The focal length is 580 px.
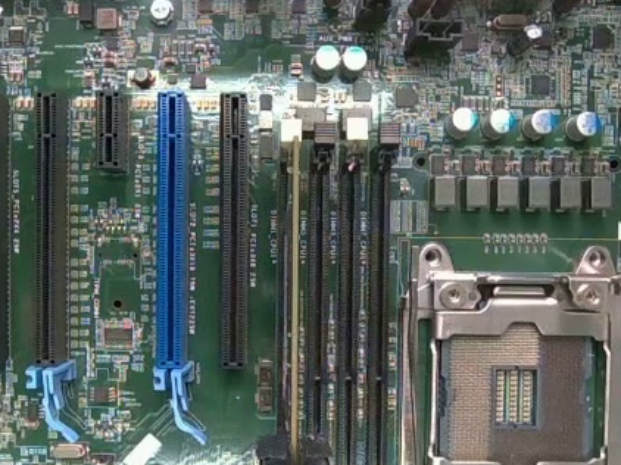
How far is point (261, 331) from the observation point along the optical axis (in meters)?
0.196

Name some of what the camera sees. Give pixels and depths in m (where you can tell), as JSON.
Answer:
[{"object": "open processor socket", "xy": [515, 389], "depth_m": 0.199}, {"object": "ram", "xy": [295, 315]}]

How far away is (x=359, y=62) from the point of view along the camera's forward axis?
0.194 m

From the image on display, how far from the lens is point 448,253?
0.662ft

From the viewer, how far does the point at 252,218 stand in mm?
197

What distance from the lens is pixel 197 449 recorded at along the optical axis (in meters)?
0.193

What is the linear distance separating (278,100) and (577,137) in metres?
0.101

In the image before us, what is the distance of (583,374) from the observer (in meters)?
0.202

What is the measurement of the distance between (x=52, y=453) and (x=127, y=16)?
0.500ft

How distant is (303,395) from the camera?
19.4cm

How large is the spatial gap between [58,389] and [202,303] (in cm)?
5.5

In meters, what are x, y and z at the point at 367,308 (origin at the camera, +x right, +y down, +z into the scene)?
(0.019, 0.026, 0.198)

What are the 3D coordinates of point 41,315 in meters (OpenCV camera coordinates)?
(-0.090, 0.028, 0.187)

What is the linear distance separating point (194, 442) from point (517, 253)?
5.03 inches

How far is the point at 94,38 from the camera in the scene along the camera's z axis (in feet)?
0.641
